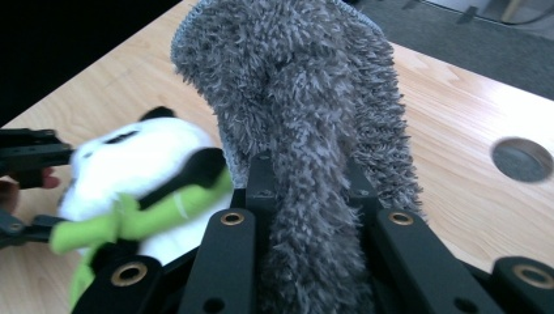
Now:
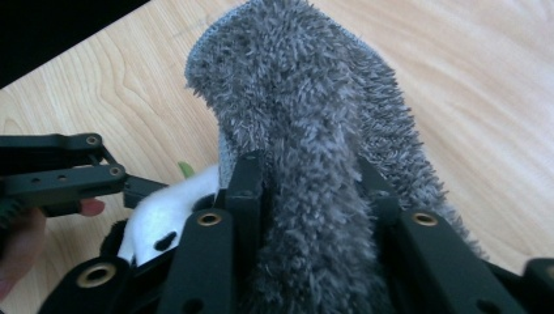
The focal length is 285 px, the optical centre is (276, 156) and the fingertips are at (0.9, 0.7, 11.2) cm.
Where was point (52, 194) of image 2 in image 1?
[26, 160]
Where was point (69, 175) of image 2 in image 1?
[37, 148]
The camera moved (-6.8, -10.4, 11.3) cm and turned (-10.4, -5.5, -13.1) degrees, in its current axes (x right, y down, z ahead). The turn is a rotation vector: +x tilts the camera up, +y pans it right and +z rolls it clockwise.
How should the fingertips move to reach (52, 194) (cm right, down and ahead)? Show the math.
In image 1: (26, 160)
Lens distortion: small
With the camera's turn undone = (26, 160) rotated by (10.4, 5.5, 13.1) degrees = (75, 58)
Shift in y = 58 - 194 = -136 px
Pixels from centre = 58 - 156 = -98 px
Depth = (focal length * move down - pixels from centre * move ahead) / shift = (285 * (-10.4) - (-98) * 11.3) / (-136) = (-2964 - (-1107.4)) / (-136) = -1856.6 / (-136) = 13.7 cm
Right of the camera = (x - centre x) * depth / focal length = (52 - 276) * 13.7 / 285 = -10.8 cm
Down from the camera = (y - centre y) * depth / focal length = (194 - 156) * 13.7 / 285 = 1.8 cm
From the fingertips = (right, down, depth) - fingertips = (-10.8, 1.8, 13.7) - (0.9, 0.7, 11.2) = (-11.7, 1.1, 2.5) cm
If I closed now, would that point be between the fingertips? no
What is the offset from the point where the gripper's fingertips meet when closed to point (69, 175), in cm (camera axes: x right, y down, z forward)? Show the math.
In image 1: (37, 148)
Lens distortion: small
With the camera's turn undone = (37, 148) rotated by (10.4, 5.5, 13.1) degrees = (86, 49)
Shift in y = 49 - 175 = -126 px
Pixels from centre = 49 - 156 = -107 px
Depth = (focal length * move down - pixels from centre * move ahead) / shift = (285 * (-10.4) - (-107) * 11.3) / (-126) = (-2964 - (-1209.1)) / (-126) = -1754.9 / (-126) = 13.9 cm
Right of the camera = (x - centre x) * depth / focal length = (69 - 276) * 13.9 / 285 = -10.1 cm
Down from the camera = (y - centre y) * depth / focal length = (175 - 156) * 13.9 / 285 = 0.9 cm
From the fingertips = (right, down, depth) - fingertips = (-10.1, 0.9, 13.9) - (0.9, 0.7, 11.2) = (-11.0, 0.2, 2.7) cm
If I closed now, would that point be between the fingertips? no
